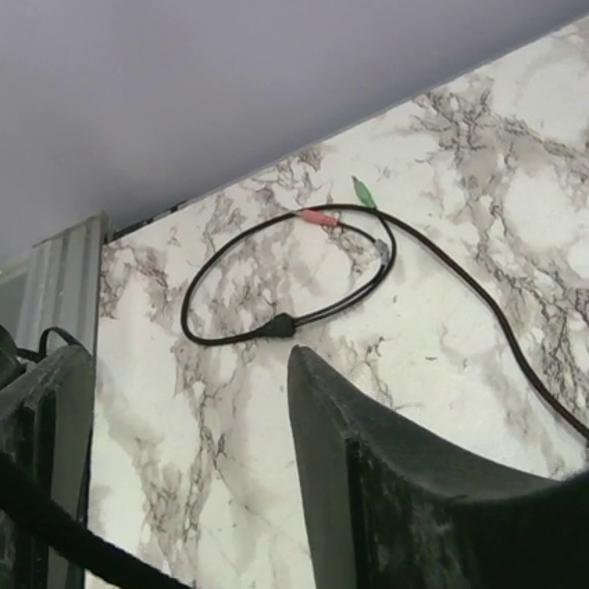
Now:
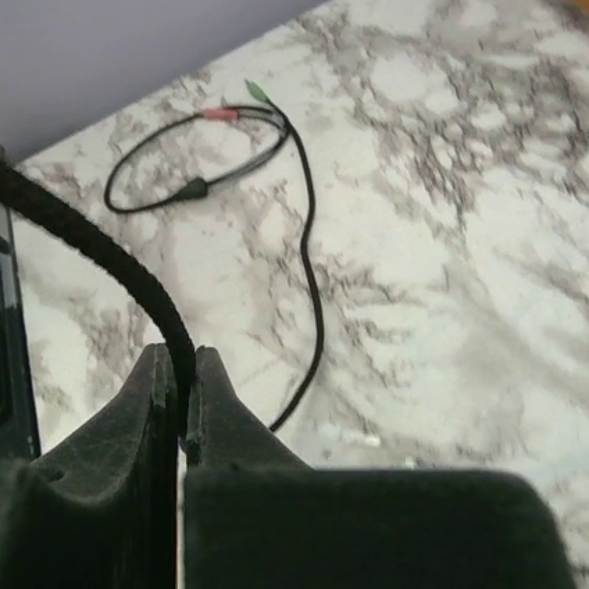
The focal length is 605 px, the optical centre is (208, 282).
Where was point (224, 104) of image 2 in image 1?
[329, 206]
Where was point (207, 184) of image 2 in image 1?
[295, 321]
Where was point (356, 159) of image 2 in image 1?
[468, 325]
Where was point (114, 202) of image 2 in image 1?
[194, 324]
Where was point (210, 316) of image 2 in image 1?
[272, 511]
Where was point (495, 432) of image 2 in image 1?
out of view
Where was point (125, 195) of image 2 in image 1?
[210, 311]
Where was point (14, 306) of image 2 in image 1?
[87, 430]
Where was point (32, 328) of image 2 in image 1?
[97, 466]
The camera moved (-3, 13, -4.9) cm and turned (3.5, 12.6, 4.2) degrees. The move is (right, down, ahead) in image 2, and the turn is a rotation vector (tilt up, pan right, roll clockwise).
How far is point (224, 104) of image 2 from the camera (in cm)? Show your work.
Match in image 1: (329, 206)
Lens distortion: small
Corrected for the turn = (329, 206) rotated by (-3.5, -12.6, -4.2) degrees = (190, 241)
Parallax in y = 241 − 104 = 137 px
Pixels from centre = 241 − 282 = -41 px
Depth = (focal length × move down − pixels from centre × move ahead) / parallax = (605 × 13 − (-41) × (-4.9)) / 137 = (7865 − 200.9) / 137 = 7664.1 / 137 = 55.9 cm
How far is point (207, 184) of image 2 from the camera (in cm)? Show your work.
Match in image 1: (295, 321)
Lens distortion: small
Corrected for the turn = (295, 321) rotated by (-3.5, -12.6, -4.2) degrees = (165, 356)
Parallax in y = 356 − 184 = 172 px
Pixels from centre = 356 − 282 = 74 px
Depth = (focal length × move down − pixels from centre × move ahead) / parallax = (605 × 13 − 74 × (-4.9)) / 172 = (7865 − (-362.6)) / 172 = 8227.6 / 172 = 47.8 cm
